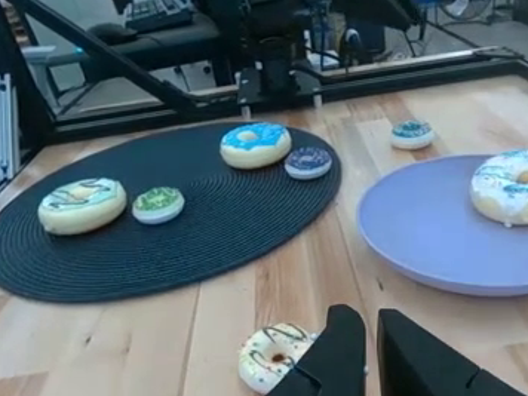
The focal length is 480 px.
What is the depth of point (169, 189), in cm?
49.0
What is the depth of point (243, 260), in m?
0.40
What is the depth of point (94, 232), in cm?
46.4
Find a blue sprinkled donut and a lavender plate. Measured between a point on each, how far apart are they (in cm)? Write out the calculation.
Blue sprinkled donut: at (257, 143), depth ≈ 54.5 cm
Lavender plate: at (459, 252), depth ≈ 36.6 cm
Offset across the image ≈ 21.5 cm
Depth offset = 54.5 − 36.6 = 17.9 cm
Distance = √(offset across the image² + depth offset²) = √(21.5² + 17.9²) = 28.0 cm
